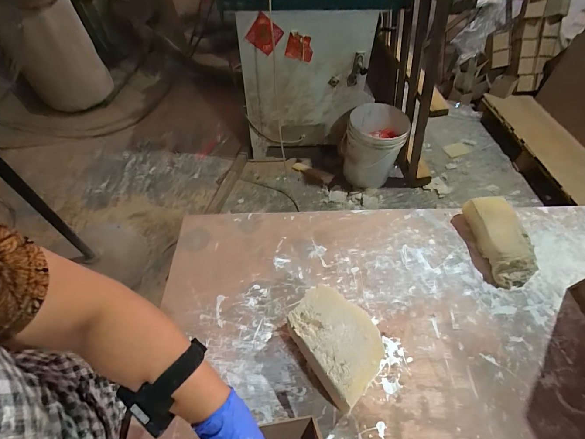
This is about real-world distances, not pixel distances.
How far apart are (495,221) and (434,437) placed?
15.89 inches

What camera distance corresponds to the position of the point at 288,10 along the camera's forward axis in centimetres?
123.3

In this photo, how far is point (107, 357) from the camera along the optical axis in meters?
0.283

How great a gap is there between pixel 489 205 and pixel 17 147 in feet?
8.835

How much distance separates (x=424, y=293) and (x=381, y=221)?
0.166 m

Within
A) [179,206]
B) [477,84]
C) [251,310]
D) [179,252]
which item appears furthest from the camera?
[477,84]

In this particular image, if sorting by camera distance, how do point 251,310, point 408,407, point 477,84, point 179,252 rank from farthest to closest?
point 477,84, point 179,252, point 251,310, point 408,407

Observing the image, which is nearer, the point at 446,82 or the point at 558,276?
the point at 558,276

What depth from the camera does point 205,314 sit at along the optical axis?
0.507 m

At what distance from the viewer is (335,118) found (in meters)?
1.596

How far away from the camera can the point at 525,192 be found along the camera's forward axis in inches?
63.89

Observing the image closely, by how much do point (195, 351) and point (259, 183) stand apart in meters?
1.454

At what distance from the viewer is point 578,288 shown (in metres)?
0.521

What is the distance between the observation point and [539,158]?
1662 mm

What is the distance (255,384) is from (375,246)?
13.04 inches

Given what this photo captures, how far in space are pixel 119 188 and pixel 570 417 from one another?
193.5 centimetres

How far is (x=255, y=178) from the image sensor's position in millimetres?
1730

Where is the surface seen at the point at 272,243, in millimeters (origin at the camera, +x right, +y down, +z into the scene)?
(-41, 48, 591)

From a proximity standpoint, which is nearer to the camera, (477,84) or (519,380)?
(519,380)

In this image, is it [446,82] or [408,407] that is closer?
[408,407]

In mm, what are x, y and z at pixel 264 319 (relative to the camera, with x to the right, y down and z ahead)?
(-49, 172, 502)

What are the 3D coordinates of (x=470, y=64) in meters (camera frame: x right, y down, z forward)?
(1.177, -1.027, 1.919)

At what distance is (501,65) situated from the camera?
2.028 metres
